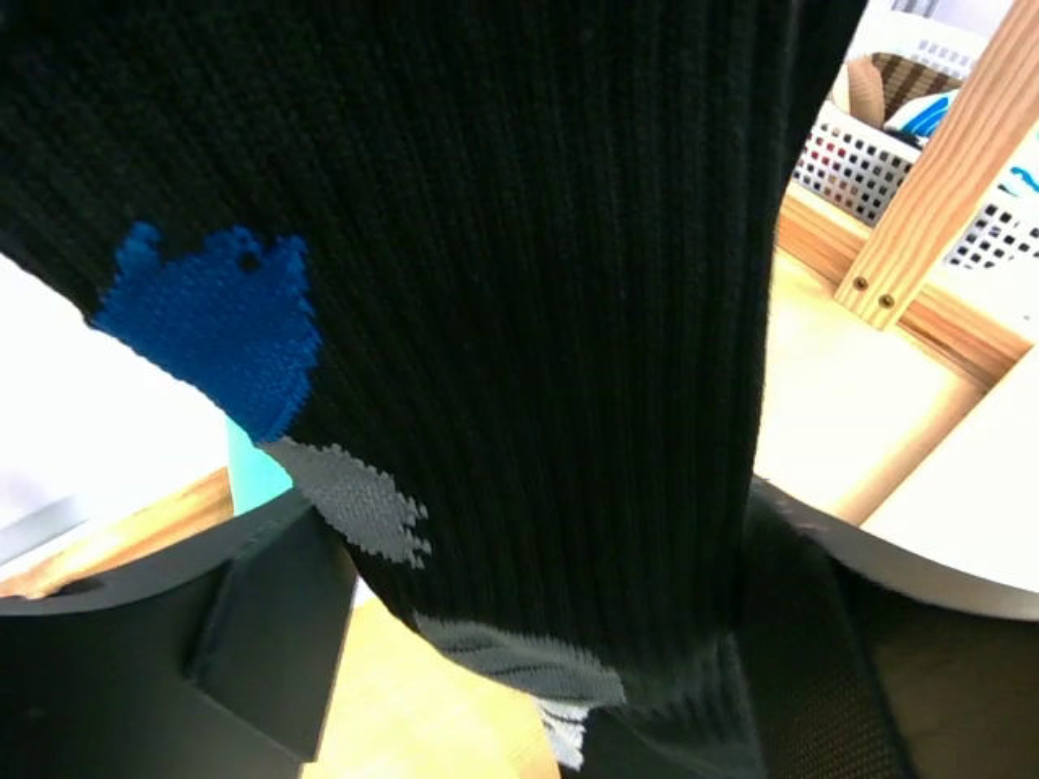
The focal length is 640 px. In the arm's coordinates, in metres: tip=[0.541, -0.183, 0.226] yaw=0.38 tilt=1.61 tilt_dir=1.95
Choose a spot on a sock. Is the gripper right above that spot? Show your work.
Sock: pixel (569, 163)
Spot straight below the gripper: (515, 716)
Offset right in the image ≈ 0.000 m
Offset up in the image ≈ -0.029 m (measured in the arm's xy plane; from this camera angle, the point appears above the landing spot)
Image right, in the arm's axes = (cos(yaw), sin(yaw)) = (cos(0.38), sin(0.38)) = (0.929, 0.371)
Image up, in the arm's axes = (-sin(yaw), cos(yaw)) = (-0.371, 0.929)
Move = offset right × image right + offset up × image up = 0.000 × (0.929, 0.371) + (-0.029) × (-0.371, 0.929) = (0.011, -0.027) m
Goal = tip + move = (0.541, -0.183) + (0.011, -0.027) = (0.552, -0.210) m
Length of the move = √(0.011² + (-0.027)²) = 0.029 m
Lined up (within 0.02 m)? 0.029 ≥ 0.02, so no
